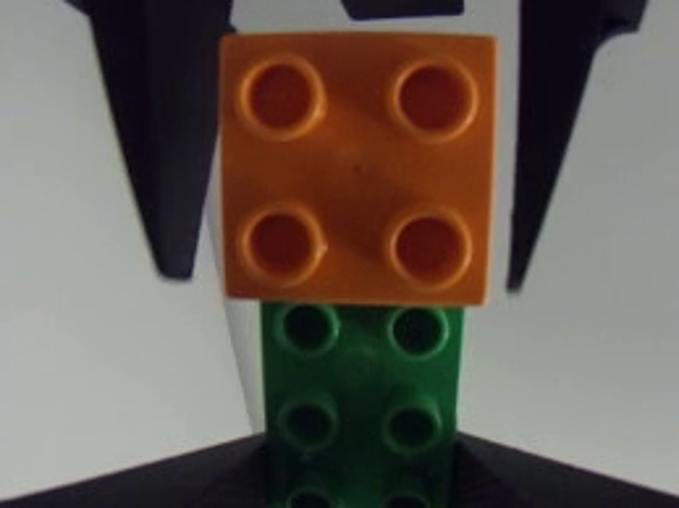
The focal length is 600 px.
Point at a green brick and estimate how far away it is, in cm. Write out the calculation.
Location: (357, 360)
Edge pixels: (268, 415), (454, 419)
Size in pixels = sqrt((454 - 268)**2 + (419 - 415)**2) = 186 px
Physical size ~ 3.1 cm
Distance from the camera = focal length * physical size / size in pixels = 600 * 3.1 / 186 = 10.0 cm
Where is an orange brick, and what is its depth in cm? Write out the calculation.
Location: (357, 111)
Edge pixels: (223, 164), (491, 171)
Size in pixels = sqrt((491 - 223)**2 + (171 - 164)**2) = 268 px
Physical size ~ 3.4 cm
Distance from the camera = focal length * physical size / size in pixels = 600 * 3.4 / 268 = 7.6 cm
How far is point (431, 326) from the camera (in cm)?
9.2
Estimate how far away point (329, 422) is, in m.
0.10
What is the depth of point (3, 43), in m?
0.31
